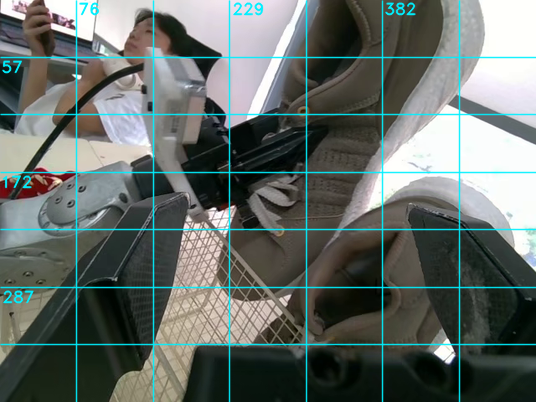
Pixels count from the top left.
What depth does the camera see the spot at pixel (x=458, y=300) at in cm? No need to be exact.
8 cm
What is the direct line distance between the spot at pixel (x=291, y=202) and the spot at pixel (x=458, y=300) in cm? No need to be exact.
15 cm
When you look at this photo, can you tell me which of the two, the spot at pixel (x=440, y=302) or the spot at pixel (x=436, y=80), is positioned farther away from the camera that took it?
the spot at pixel (x=436, y=80)
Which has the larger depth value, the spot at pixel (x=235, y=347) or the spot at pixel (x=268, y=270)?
the spot at pixel (x=268, y=270)
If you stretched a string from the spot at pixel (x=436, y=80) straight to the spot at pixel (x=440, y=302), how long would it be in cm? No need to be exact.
13 cm
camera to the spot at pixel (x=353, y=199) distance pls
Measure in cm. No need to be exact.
20 cm
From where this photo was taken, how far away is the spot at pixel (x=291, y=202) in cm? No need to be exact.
22 cm
